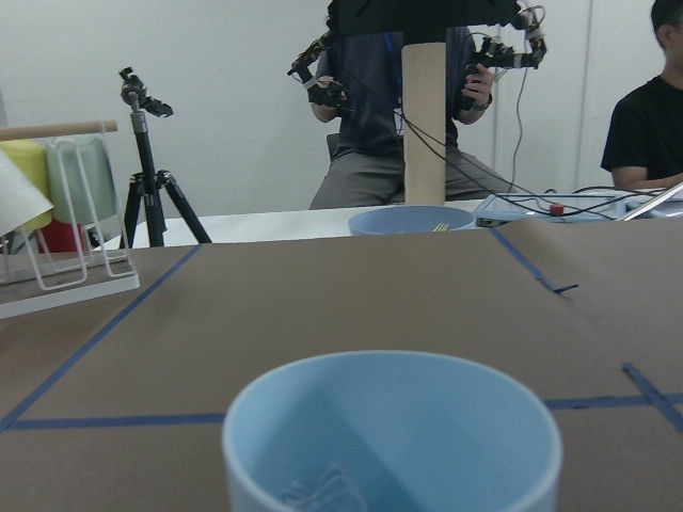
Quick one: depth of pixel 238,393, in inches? Around 13.1 inches
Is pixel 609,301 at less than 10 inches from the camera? No
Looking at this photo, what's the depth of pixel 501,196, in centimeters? Around 124.4 centimeters
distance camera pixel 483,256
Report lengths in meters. Around 0.562 meters
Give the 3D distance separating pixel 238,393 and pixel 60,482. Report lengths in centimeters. Around 11.0 centimeters
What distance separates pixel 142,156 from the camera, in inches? Around 32.2 inches
